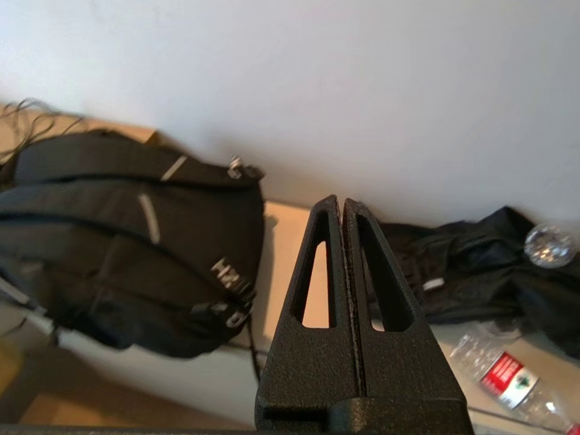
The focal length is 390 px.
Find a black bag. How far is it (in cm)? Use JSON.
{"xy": [110, 228], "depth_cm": 51.2}
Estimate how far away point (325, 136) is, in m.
0.708
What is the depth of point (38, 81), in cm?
79.4
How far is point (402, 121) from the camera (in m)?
0.645
